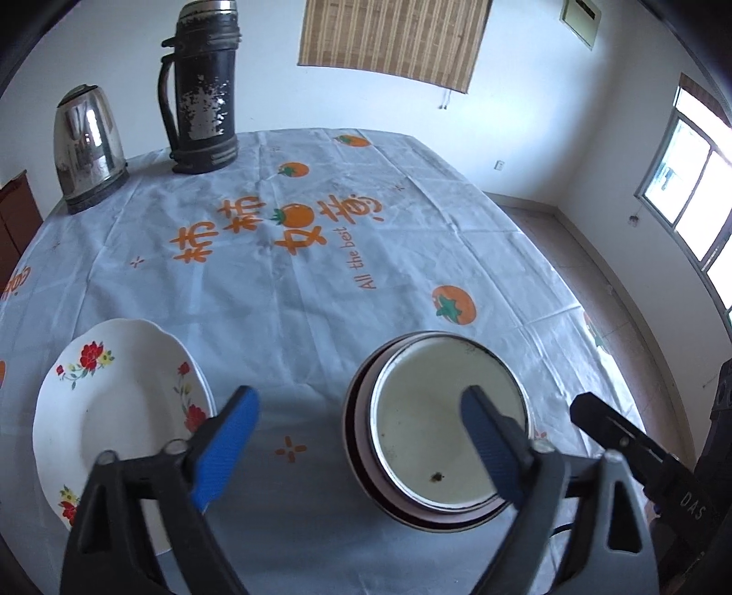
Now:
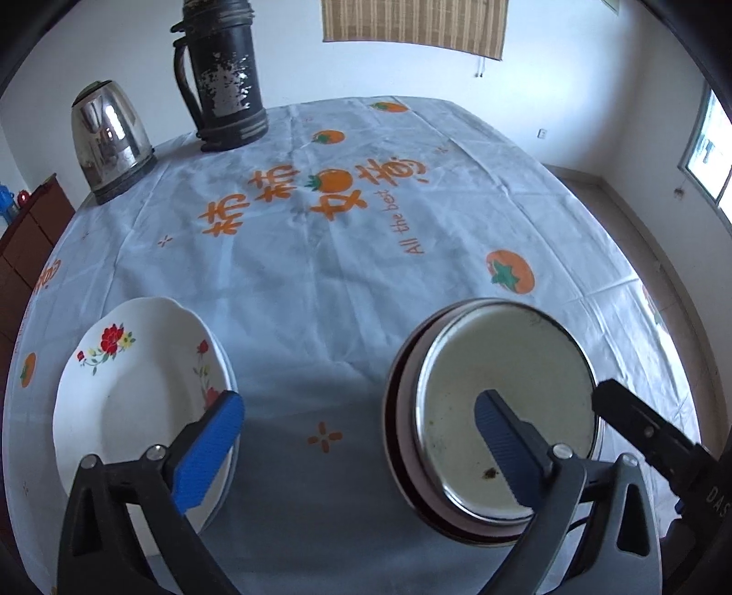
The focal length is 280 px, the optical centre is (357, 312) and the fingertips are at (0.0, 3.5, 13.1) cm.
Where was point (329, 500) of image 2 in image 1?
[297, 503]
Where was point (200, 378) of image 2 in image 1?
[180, 397]
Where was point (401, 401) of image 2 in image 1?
[358, 416]
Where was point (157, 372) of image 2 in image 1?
[137, 390]
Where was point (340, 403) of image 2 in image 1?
[302, 420]
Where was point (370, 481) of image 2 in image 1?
[333, 487]
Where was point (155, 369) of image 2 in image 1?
[134, 387]
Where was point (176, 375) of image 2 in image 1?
[155, 393]
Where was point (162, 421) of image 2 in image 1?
[143, 436]
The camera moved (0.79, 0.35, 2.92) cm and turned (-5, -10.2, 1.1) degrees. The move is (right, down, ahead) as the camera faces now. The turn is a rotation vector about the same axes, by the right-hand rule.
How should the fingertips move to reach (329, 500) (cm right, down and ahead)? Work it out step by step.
In image 1: (297, 503)
Lens distortion: too large to triangulate
Depth by eye ~ 14.0 cm
Right of the camera ~ -1.7 cm
Down from the camera ~ 11.2 cm
From the fingertips = (right, down, depth) - fingertips = (-1.7, 11.2, 14.0) - (0.0, 3.5, 13.1) = (-1.7, 7.7, 0.9) cm
Would the fingertips close on that exact spot? no
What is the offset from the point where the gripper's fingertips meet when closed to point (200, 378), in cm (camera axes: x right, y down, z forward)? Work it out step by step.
In image 1: (180, 397)
Lens distortion: too large to triangulate
Depth by eye ~ 14.7 cm
Right of the camera ~ -9.5 cm
Down from the camera ~ 4.0 cm
From the fingertips = (right, down, depth) - fingertips = (-9.5, 4.0, 14.7) - (0.0, 3.5, 13.1) = (-9.5, 0.5, 1.6) cm
Would the fingertips close on that exact spot? no
